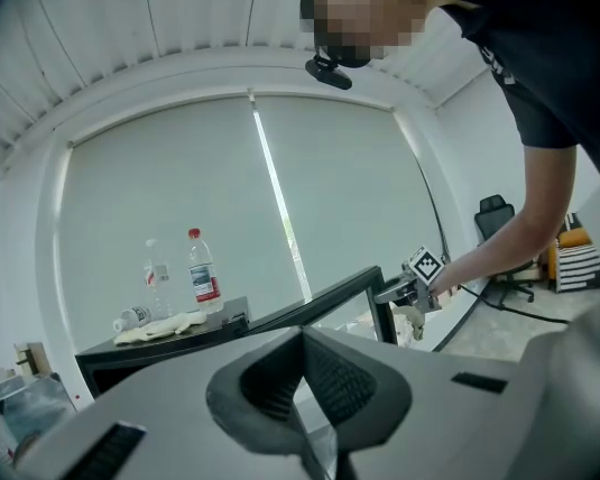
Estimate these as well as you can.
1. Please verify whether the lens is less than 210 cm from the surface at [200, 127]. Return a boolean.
true
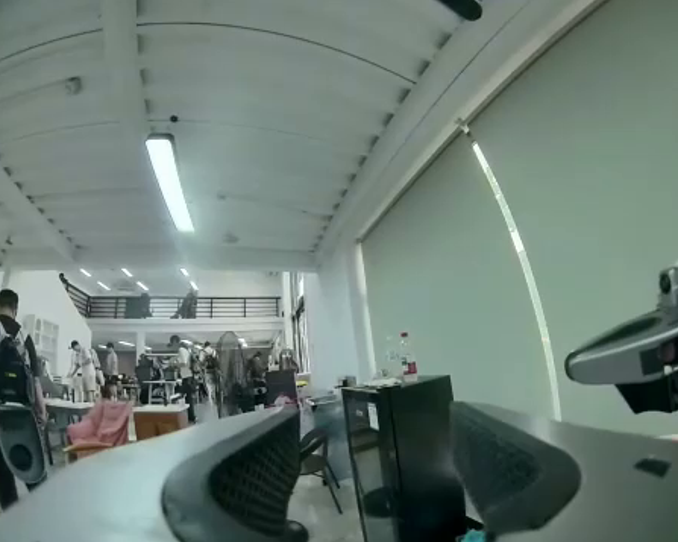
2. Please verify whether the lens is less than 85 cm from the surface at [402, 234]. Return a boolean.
false
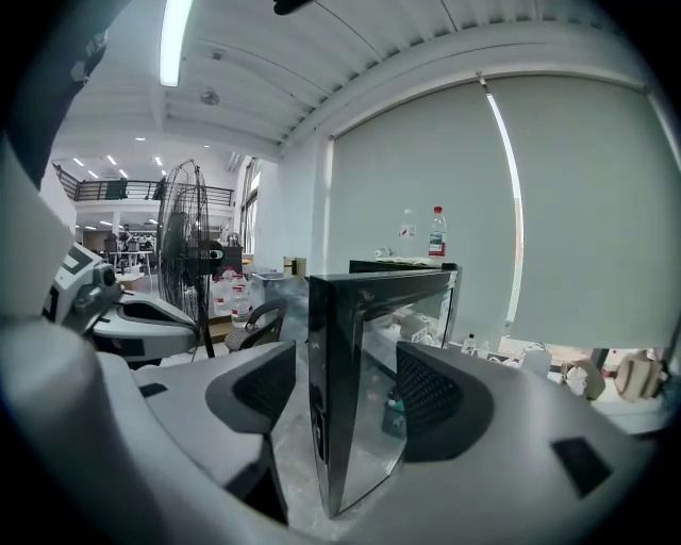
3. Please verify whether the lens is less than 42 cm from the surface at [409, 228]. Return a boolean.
false
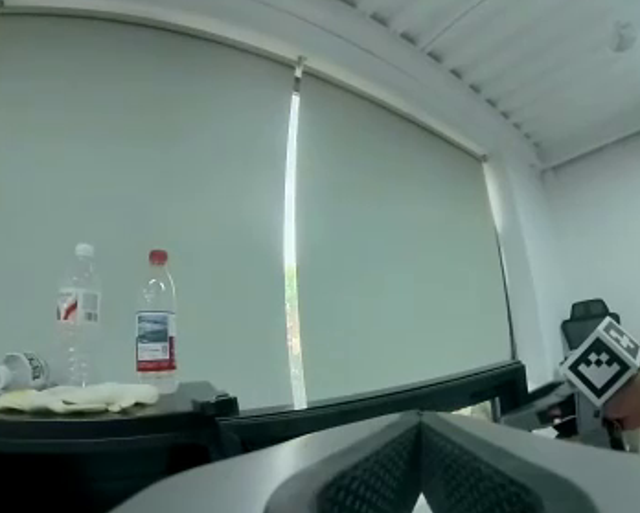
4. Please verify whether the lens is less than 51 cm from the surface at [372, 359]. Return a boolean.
false
